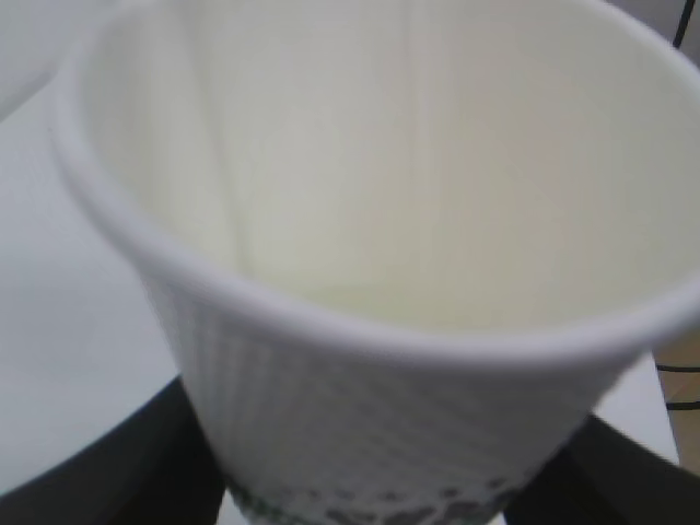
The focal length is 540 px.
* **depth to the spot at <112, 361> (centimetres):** 32
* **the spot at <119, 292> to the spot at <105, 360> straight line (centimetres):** 6
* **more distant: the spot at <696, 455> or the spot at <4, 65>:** spot at <696, 455>
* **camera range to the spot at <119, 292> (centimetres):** 36
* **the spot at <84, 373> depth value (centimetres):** 32
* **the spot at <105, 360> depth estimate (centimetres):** 32
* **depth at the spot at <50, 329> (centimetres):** 34
